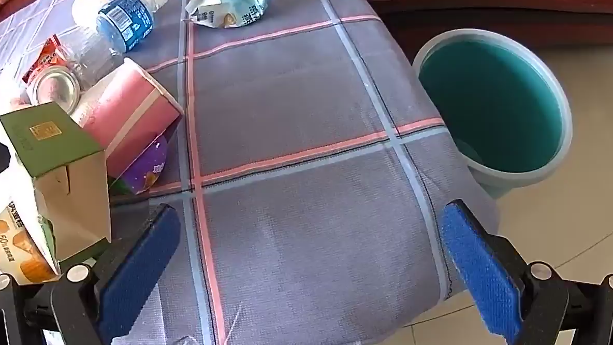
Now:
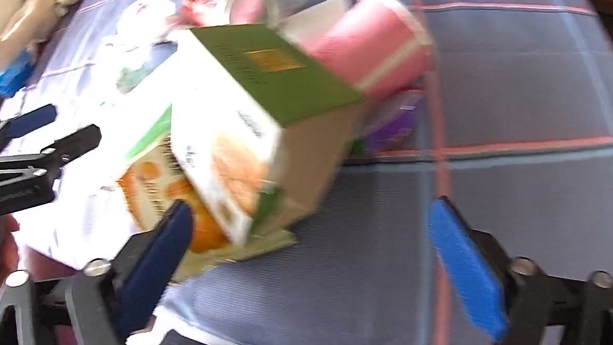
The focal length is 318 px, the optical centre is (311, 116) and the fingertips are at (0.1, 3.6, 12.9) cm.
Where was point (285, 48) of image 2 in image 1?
[60, 119]
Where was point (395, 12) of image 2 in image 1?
[140, 73]
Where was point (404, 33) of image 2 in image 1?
[147, 89]
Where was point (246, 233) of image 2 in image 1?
[54, 262]
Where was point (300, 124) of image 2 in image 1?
[46, 176]
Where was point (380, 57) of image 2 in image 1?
[129, 112]
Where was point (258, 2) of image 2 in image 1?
[58, 82]
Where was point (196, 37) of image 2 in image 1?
[1, 121]
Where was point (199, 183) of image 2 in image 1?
[30, 232]
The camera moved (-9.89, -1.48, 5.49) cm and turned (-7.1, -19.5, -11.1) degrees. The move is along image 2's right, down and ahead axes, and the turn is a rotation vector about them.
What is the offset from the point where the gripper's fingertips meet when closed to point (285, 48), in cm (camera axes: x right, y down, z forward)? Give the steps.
Same point in image 1: (60, 119)
Lens distortion: too large to triangulate
Estimated depth ≈ 17.8 cm
Right of the camera = (x - centre x) · depth / focal length = (285 - 311) · 17.8 / 318 = -1.5 cm
Down from the camera = (y - centre y) · depth / focal length = (48 - 116) · 17.8 / 318 = -3.8 cm
Offset = (right, down, depth) - fingertips = (-1.5, -3.8, 17.8) - (0.1, 3.6, 12.9) = (-1.6, -7.4, 4.9) cm
Between the fingers? no
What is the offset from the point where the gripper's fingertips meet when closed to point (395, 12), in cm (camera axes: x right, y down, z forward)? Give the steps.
Same point in image 1: (140, 73)
Lens distortion: too large to triangulate
Estimated depth ≈ 19.0 cm
Right of the camera ≈ 5.4 cm
Down from the camera ≈ -6.6 cm
Offset = (right, down, depth) - fingertips = (5.4, -6.6, 19.0) - (0.1, 3.6, 12.9) = (5.3, -10.2, 6.1) cm
Between the fingers? no
